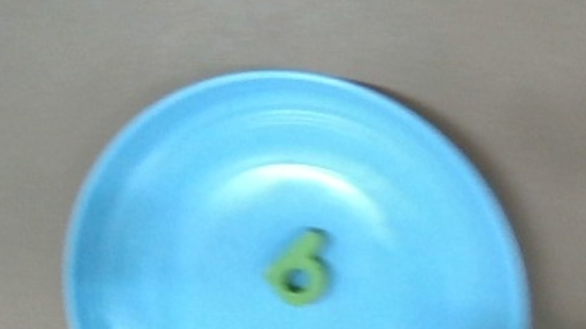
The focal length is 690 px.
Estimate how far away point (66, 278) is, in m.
0.302
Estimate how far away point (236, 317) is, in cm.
30.8
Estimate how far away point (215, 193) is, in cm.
29.8
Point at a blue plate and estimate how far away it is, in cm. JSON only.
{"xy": [285, 250], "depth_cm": 29.6}
